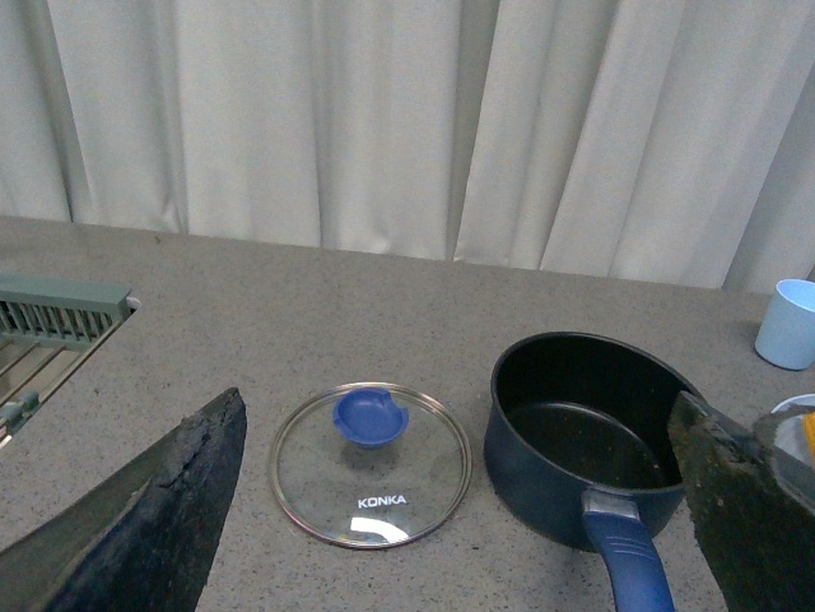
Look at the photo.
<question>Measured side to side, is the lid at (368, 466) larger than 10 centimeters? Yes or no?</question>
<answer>Yes.</answer>
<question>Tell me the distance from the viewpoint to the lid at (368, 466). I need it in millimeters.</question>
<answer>Roughly 419 millimeters.</answer>
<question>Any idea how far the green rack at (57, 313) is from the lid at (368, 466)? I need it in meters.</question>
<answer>Roughly 0.459 meters.</answer>
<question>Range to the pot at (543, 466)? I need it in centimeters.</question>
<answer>Roughly 33.0 centimeters.</answer>
